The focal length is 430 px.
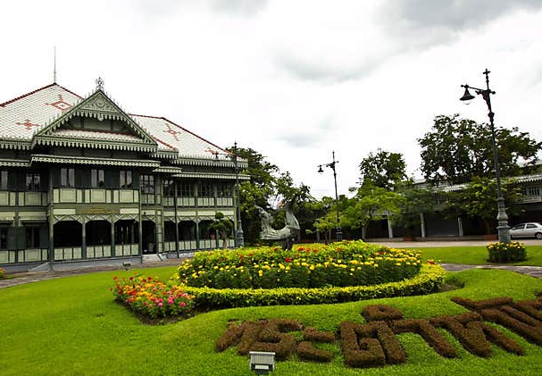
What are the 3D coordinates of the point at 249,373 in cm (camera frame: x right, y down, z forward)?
(-30, 253, 580)

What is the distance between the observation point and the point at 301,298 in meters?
9.32

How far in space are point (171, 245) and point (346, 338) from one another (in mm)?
26837

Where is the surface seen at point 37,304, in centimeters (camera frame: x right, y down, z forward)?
(-643, 321, 1123)

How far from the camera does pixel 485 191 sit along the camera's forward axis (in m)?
35.5

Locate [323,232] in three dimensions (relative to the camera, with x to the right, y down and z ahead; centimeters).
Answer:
(607, 525, 5073)

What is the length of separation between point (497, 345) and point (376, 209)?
1490 inches

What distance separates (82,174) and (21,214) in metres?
4.42

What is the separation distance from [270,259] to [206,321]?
12.6 ft

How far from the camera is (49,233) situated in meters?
24.8

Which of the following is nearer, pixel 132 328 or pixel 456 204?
pixel 132 328

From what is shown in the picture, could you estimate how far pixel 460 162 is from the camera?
4820 centimetres

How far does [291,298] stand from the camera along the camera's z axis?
366 inches

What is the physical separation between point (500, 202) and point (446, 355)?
560 inches

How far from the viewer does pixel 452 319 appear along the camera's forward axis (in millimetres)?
7371

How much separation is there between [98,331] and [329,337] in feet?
14.9

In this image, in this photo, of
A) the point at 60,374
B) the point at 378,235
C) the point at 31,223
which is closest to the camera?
the point at 60,374

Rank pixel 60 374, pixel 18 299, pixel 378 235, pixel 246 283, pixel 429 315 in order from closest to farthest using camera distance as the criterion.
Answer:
pixel 60 374 < pixel 429 315 < pixel 246 283 < pixel 18 299 < pixel 378 235

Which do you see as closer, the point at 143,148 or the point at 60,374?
the point at 60,374

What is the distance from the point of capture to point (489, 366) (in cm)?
603

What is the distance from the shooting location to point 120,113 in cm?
2672

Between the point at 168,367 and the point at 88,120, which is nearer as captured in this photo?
the point at 168,367

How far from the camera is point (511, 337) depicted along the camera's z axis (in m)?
7.00
